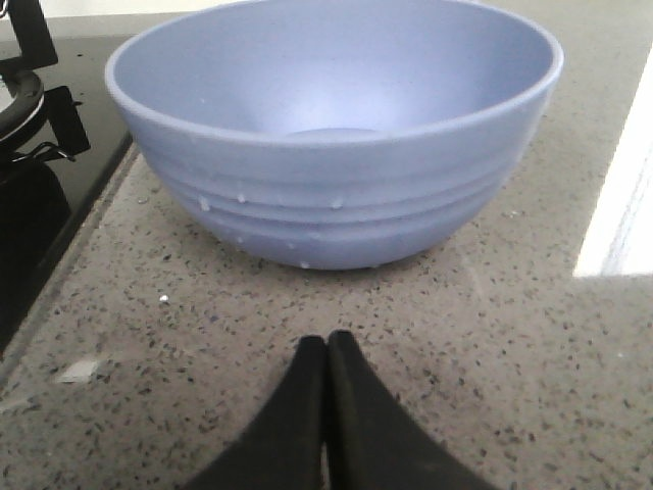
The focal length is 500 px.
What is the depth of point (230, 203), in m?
0.137
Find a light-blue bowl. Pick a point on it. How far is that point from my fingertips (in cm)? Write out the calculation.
Where the fingertips would meet: at (333, 370), depth ≈ 11.7 cm
Light-blue bowl: at (270, 162), depth ≈ 12.0 cm
Ahead = object depth - fingertip depth = 12.0 - 11.7 = 0.3 cm
Right of the fingertips ≈ -1.5 cm
Down from the fingertips ≈ -4.9 cm
Distance = √(ahead² + right² + down²) = √(0.3² + (-1.5)² + (-4.9)²) = 5.1 cm
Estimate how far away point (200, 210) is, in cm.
15.0
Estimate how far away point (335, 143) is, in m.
0.114
